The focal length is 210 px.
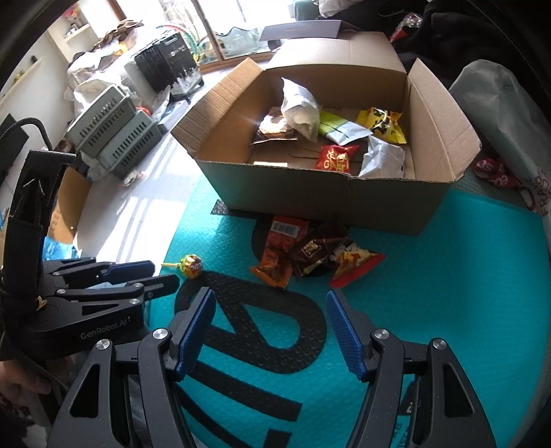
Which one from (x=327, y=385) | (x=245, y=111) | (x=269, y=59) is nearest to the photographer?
(x=327, y=385)

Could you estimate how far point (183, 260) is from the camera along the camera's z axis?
0.22 metres

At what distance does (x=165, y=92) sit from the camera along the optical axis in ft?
4.06

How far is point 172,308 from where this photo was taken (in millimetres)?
221

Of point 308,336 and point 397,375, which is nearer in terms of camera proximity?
point 397,375

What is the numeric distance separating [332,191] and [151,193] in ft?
3.53

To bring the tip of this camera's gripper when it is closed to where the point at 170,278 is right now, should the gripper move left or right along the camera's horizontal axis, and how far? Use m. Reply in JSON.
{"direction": "left", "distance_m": 0.089}

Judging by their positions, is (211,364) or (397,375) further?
(211,364)

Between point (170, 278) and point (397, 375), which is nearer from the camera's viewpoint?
point (397, 375)

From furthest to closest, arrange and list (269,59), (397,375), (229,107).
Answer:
(269,59)
(229,107)
(397,375)

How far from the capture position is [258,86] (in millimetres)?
269

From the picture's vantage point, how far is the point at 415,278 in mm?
167

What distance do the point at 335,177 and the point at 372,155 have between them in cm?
10.6

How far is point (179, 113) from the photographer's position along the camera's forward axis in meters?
1.29

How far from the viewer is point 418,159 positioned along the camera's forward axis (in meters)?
0.20

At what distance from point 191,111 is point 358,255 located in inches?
8.49

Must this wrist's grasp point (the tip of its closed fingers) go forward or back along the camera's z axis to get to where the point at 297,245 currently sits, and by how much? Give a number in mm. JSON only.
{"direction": "forward", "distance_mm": 60}

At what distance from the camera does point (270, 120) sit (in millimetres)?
289

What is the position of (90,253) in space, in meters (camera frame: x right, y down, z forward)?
(-1.106, 0.109, 0.944)

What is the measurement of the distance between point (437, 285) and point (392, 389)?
166 millimetres

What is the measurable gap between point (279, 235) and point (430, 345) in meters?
0.17

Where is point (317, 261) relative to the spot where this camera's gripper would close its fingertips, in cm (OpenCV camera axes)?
(3.8, -1.4, 4.8)

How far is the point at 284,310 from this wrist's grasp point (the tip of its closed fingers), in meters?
0.07

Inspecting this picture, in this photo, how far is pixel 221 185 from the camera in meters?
0.21

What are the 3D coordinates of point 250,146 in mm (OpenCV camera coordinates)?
(-30, -128, 285)

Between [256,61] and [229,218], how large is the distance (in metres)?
2.04

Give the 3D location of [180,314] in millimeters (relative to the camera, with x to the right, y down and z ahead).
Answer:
(-43, 37, 89)
